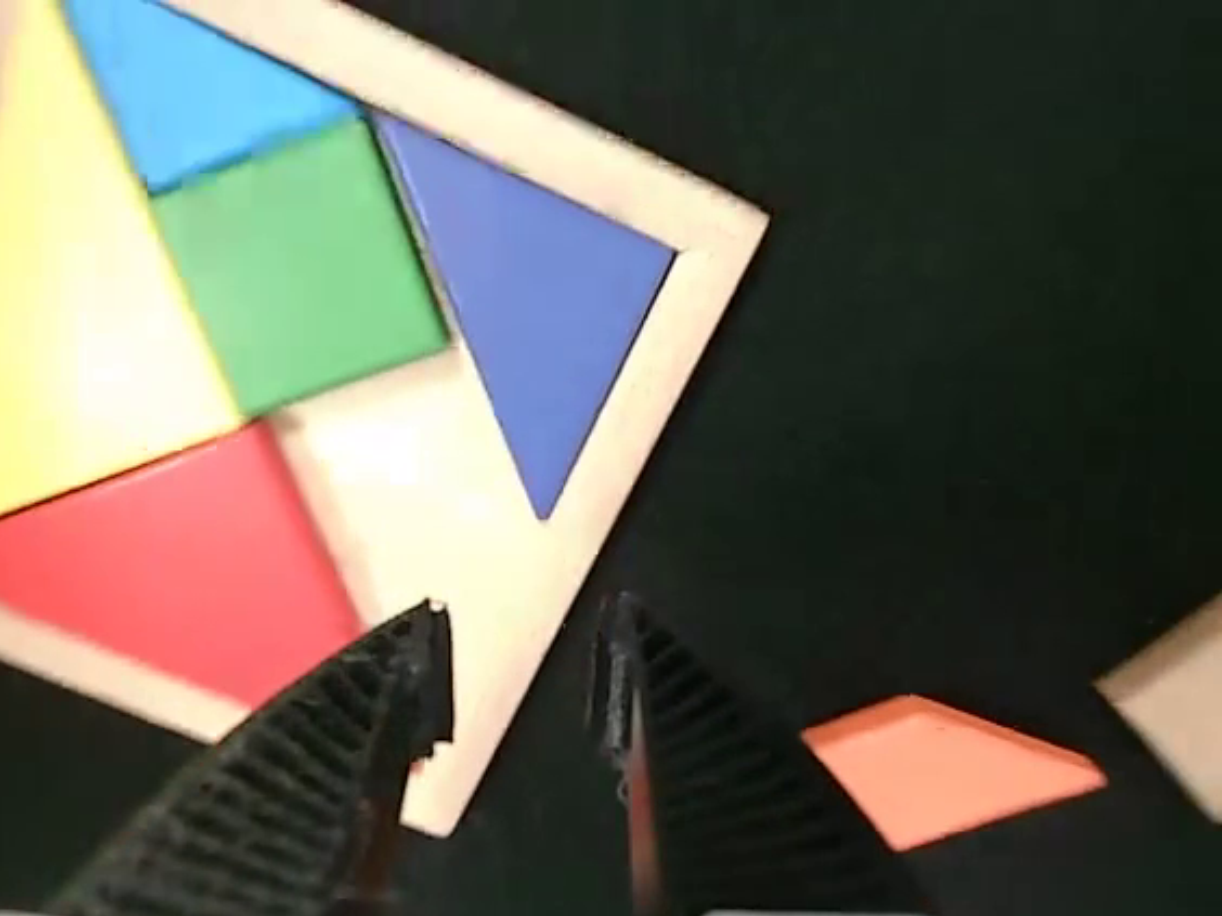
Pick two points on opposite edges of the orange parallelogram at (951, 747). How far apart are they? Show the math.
Actual size ≈ 2.4 cm
Endpoints: (937, 701), (977, 827)
Size in pixels = √((977 − 937)² + (827 − 701)²) = 132 px
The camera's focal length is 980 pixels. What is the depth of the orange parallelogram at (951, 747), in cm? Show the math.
Depth = focal length × actual size ÷ size in pixels = 980 × 2.4 ÷ 132 = 17.8 cm
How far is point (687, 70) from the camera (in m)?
0.151
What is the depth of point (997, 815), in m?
0.175
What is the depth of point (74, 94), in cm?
15.1
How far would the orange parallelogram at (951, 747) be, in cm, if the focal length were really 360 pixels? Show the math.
Depth = focal length × actual size ÷ size in pixels = 360 × 2.4 ÷ 132 = 6.5 cm
